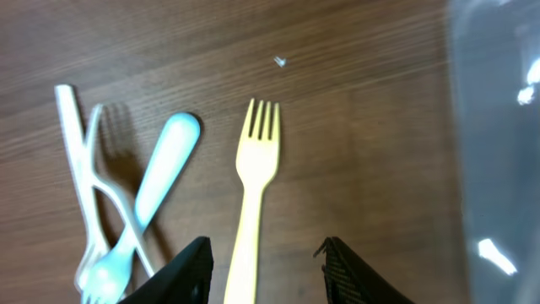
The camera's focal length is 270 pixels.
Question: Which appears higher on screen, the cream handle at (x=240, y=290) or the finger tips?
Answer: In the image, the finger tips appear higher than the cream handle at (x=240, y=290).

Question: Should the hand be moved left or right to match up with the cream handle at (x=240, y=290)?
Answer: Left, no doubt.

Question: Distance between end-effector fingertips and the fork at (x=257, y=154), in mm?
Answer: About 90 mm from the fork at (x=257, y=154).

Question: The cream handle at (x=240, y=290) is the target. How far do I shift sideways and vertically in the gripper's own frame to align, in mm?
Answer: It's 21 mm left and 104 mm down.

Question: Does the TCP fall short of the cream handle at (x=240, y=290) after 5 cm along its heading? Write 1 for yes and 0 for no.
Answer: 1

